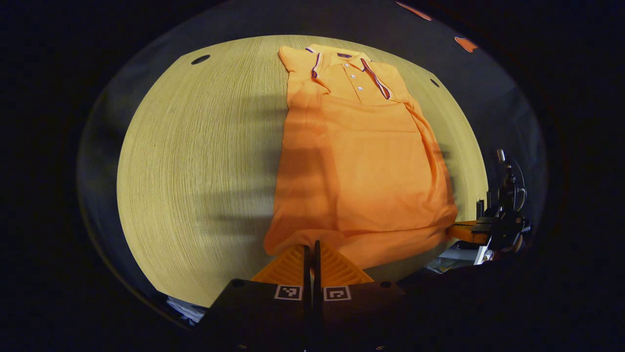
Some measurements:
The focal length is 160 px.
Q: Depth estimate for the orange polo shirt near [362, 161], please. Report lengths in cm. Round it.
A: approx. 22 centimeters
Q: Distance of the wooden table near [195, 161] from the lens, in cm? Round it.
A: approx. 18 centimeters
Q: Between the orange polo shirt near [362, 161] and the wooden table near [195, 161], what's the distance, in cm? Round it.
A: approx. 25 centimeters
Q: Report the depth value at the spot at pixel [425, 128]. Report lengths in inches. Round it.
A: approx. 10 inches
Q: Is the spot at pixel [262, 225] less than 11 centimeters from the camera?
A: no
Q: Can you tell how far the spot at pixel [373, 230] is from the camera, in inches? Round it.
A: approx. 8 inches
